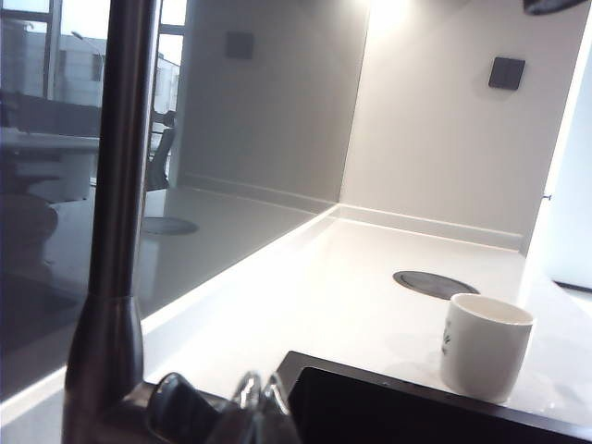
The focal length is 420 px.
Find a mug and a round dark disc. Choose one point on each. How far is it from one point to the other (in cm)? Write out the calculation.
Mug: pixel (484, 345), depth ≈ 43.7 cm
Round dark disc: pixel (435, 285), depth ≈ 83.8 cm
Gap across the image ≈ 7.5 cm
Depth gap = 83.8 − 43.7 = 40.1 cm
Distance = √(gap across the image² + depth gap²) = √(7.5² + 40.1²) = 40.8 cm
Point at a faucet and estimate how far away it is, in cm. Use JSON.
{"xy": [121, 185], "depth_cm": 21.2}
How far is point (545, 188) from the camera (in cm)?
124.0
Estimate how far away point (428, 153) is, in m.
1.296
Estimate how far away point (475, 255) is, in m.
1.163
